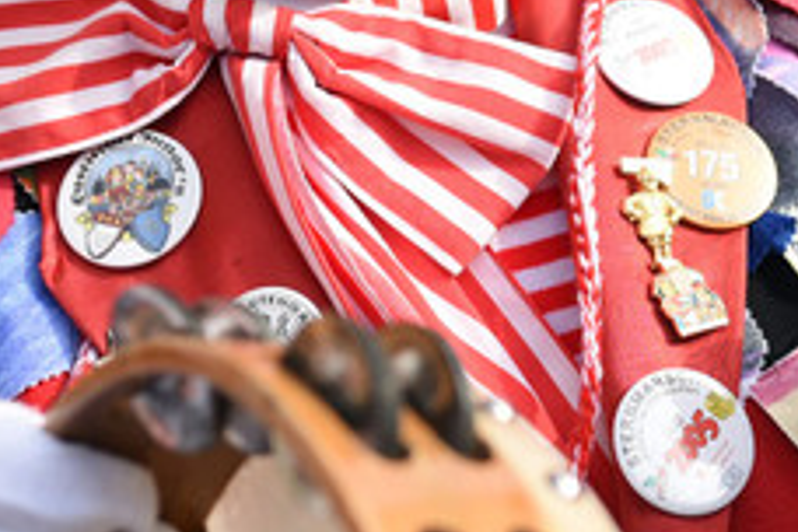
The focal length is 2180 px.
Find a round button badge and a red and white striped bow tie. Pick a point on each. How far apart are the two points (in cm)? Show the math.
Round button badge: pixel (127, 201), depth ~ 84.0 cm
Red and white striped bow tie: pixel (295, 82), depth ~ 84.9 cm
Offset in the image plane ~ 7.8 cm
Depth offset = 84.9 - 84.0 = 0.9 cm
Straight-line distance = sqrt(offset in the image plane**2 + depth offset**2) = sqrt(7.8**2 + 0.9**2) = 7.9 cm
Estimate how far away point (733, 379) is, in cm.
81.3
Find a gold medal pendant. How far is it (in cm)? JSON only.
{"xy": [666, 264], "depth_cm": 81.7}
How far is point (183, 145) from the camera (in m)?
0.855
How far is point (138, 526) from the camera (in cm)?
64.9
